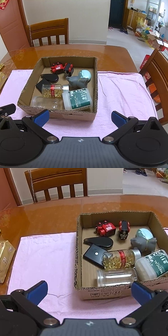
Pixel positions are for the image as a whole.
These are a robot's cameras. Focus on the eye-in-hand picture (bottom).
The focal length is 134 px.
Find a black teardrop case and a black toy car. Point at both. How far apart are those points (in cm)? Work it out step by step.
Black teardrop case: at (99, 242), depth ~ 38.7 cm
Black toy car: at (123, 227), depth ~ 37.5 cm
Gap in the image plane ~ 8.2 cm
Depth gap = 38.7 - 37.5 = 1.2 cm
Straight-line distance = sqrt(gap in the image plane**2 + depth gap**2) = sqrt(8.2**2 + 1.2**2) = 8.3 cm
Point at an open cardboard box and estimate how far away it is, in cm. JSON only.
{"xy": [105, 292], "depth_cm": 26.9}
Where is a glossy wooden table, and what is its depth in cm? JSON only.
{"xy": [48, 216], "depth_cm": 52.8}
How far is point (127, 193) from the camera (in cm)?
208.2
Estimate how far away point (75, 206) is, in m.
0.562
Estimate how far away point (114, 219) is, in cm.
42.4
